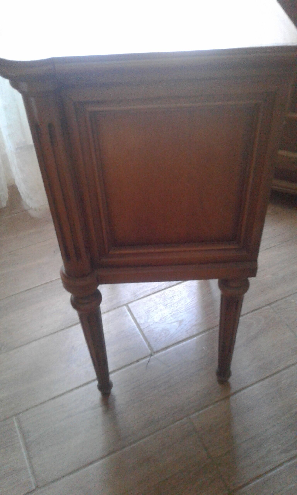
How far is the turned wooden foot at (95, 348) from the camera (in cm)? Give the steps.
Edge pixels: (85, 296), (106, 395)
Actual size: about 17.7 cm
Size in the image = sqrt((106 - 85)^2 + (395 - 296)^2) = 101 px
Focal length: about 410 px
Distance from the camera = focal length * actual size / size in the image = 410 * 17.7 / 101 = 71.9 cm
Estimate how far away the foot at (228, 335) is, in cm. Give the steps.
Edge pixels: (227, 278), (225, 381)
Actual size: about 18.1 cm
Size in the image = sqrt((227 - 225)^2 + (381 - 278)^2) = 103 px
Distance from the camera = focal length * actual size / size in the image = 410 * 18.1 / 103 = 72.0 cm
